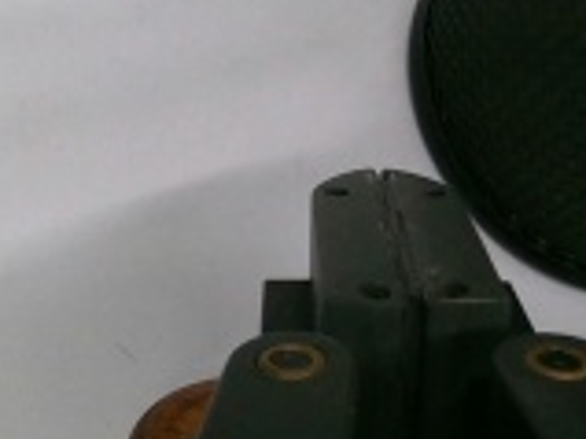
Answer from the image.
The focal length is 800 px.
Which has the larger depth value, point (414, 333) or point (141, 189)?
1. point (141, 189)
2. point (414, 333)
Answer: 1. point (141, 189)
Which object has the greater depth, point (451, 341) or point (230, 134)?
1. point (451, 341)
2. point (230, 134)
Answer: 2. point (230, 134)
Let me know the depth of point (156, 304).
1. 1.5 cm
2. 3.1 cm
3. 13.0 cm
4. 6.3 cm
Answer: 3. 13.0 cm
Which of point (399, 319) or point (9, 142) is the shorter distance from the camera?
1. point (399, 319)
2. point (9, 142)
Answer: 1. point (399, 319)
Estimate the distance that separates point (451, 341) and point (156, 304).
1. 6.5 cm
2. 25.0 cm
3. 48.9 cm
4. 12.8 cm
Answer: 1. 6.5 cm
